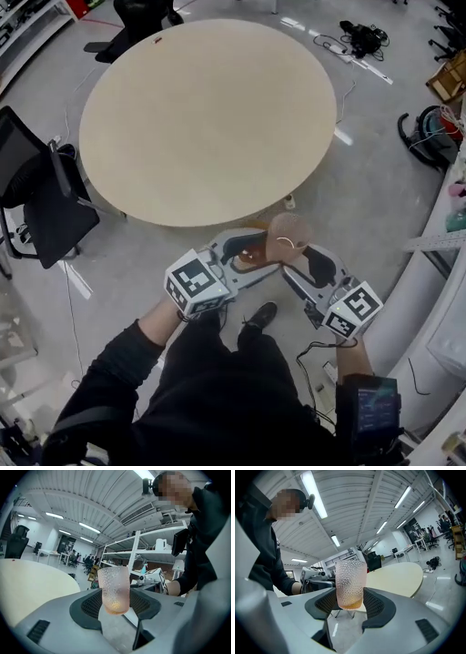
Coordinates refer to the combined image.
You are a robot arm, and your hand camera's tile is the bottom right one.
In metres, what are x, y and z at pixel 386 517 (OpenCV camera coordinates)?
(2.381, -2.841, 2.558)

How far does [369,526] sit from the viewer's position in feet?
10.322

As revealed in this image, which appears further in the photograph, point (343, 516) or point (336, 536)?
point (336, 536)

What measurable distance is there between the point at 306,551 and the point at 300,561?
2.361 ft

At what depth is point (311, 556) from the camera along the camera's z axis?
3694 mm

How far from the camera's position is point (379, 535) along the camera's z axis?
4.572 m

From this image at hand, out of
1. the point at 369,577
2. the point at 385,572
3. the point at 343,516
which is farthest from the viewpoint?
the point at 343,516

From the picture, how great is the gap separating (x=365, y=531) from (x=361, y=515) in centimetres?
145.7

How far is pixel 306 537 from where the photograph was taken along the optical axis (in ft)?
6.434

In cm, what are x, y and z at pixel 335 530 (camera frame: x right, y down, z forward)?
(-69.3, -153.2, 245.5)

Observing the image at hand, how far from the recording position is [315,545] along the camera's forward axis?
2791 millimetres

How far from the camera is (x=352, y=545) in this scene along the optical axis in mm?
4719

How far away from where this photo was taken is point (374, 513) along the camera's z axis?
208.4 centimetres

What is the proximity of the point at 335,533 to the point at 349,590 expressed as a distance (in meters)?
3.100

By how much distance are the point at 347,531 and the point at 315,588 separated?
3.368 meters

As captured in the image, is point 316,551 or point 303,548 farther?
point 316,551

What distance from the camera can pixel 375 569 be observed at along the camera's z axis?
1429 mm
